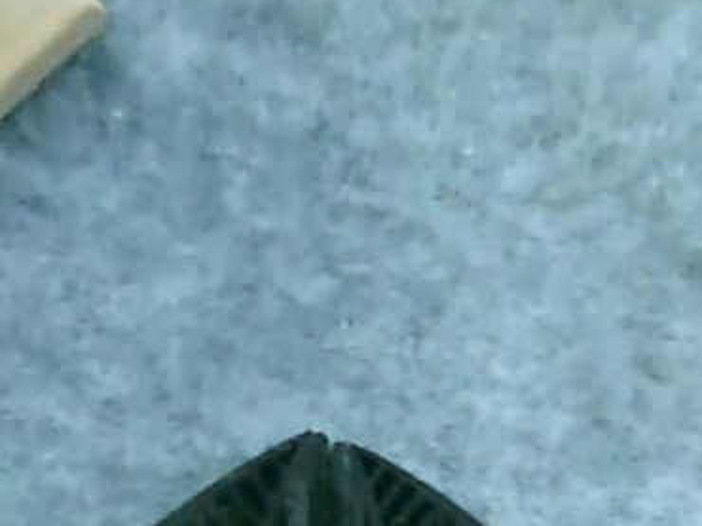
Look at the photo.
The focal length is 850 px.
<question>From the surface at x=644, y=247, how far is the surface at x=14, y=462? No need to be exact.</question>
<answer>Around 4 inches</answer>
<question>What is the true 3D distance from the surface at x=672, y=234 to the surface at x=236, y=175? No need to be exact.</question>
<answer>Around 3 inches</answer>
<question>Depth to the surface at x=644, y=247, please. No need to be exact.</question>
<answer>Around 5 inches</answer>
